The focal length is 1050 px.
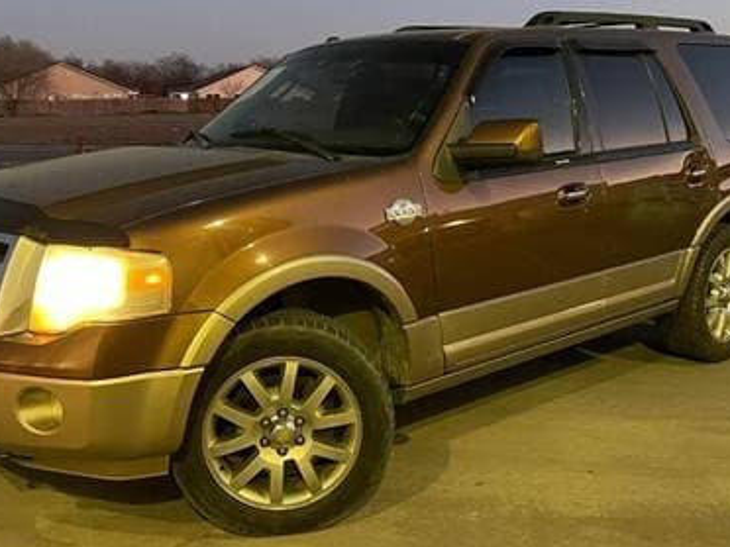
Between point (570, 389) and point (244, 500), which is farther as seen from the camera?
point (570, 389)

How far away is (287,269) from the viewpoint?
3.75 meters

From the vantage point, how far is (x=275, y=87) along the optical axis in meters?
5.33

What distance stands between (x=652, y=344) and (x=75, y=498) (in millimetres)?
3689

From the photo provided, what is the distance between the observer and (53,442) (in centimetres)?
351

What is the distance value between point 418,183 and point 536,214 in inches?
28.7

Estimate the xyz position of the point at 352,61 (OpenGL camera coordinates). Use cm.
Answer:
(-6, 103, -508)

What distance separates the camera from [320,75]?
202 inches

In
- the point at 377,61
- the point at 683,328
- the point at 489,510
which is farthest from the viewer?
the point at 683,328

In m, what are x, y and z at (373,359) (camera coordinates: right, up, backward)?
(0.04, -0.35, -4.25)

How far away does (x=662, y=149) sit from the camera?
17.9ft

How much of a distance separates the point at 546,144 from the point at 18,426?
2.65 metres

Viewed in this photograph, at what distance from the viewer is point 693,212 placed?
569 centimetres

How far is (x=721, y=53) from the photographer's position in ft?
20.5

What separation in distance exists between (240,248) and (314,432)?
77 centimetres

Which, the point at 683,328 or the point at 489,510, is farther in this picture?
the point at 683,328

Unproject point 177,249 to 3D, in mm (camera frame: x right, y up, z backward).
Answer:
(-629, 80, -3530)

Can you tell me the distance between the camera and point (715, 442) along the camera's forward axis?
4.86 meters

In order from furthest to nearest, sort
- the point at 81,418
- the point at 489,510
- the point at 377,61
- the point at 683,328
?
the point at 683,328, the point at 377,61, the point at 489,510, the point at 81,418

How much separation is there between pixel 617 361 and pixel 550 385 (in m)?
0.67

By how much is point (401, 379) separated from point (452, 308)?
0.36 meters

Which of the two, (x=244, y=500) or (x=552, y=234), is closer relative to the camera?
(x=244, y=500)

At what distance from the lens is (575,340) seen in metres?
5.16
